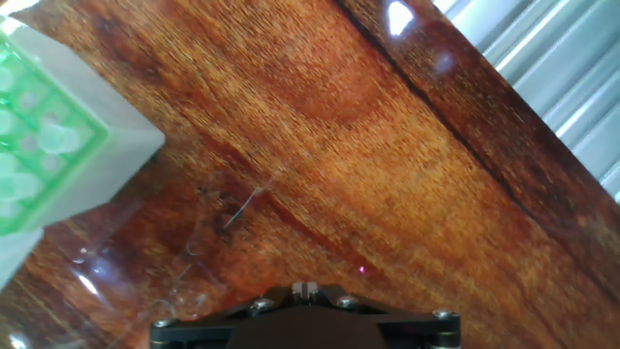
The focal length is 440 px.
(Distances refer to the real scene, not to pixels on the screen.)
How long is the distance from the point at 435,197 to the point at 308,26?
18.2 cm

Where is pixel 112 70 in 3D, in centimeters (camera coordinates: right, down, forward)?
(-16.8, -8.4, 36.8)

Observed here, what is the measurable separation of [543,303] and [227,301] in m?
0.28

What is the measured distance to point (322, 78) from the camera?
0.37 metres

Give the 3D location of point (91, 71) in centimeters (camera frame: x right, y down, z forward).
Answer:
(-17.8, -8.0, 35.2)

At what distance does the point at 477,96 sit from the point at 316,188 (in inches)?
6.29

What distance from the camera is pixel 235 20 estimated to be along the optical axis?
37.0 centimetres

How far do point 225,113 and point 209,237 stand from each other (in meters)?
0.11

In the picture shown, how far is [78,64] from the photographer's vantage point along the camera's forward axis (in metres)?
0.34

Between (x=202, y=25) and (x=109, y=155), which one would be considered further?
(x=202, y=25)

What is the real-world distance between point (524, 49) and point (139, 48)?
12.94 inches

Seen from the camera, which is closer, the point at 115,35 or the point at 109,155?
the point at 109,155

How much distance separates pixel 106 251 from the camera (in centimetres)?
37.5

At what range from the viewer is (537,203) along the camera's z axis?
0.38 meters

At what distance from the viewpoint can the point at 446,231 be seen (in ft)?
1.25

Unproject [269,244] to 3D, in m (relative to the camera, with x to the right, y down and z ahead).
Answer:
(-0.038, 0.064, 0.379)

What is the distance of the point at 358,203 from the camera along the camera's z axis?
0.38 meters

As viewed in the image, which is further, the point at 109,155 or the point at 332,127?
the point at 332,127

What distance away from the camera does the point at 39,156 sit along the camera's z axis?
0.24m

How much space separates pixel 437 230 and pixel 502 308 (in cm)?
9.0

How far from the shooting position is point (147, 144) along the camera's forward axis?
0.33 m
